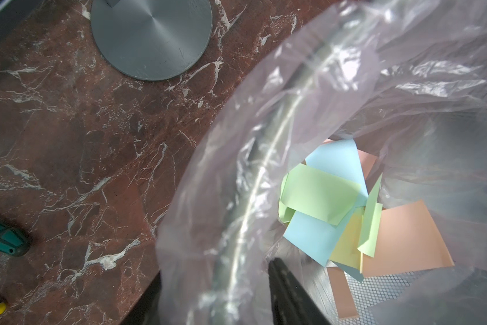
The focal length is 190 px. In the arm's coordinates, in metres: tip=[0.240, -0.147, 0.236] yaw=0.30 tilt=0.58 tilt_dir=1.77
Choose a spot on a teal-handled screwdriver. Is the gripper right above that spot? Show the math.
Teal-handled screwdriver: pixel (7, 239)
Where the gripper would land: (214, 204)
Offset right in the picture: about -0.295 m
Offset up in the picture: about -0.039 m
Picture right, in the arm's axes = (cos(yaw), sin(yaw)) = (cos(0.30), sin(0.30)) = (0.955, 0.296)
Picture up, in the arm's axes = (-sin(yaw), cos(yaw)) = (-0.296, 0.955)
Move = offset right * picture right + offset up * picture up = -0.295 * (0.955, 0.296) + (-0.039) * (-0.296, 0.955) = (-0.270, -0.125) m
New position = tip + move = (0.240, -0.147) + (-0.270, -0.125) = (-0.030, -0.272) m
Length of the move = sqrt((-0.270)^2 + (-0.125)^2) = 0.298 m
Lined up (within 0.02 m)? 0.298 >= 0.02, so no
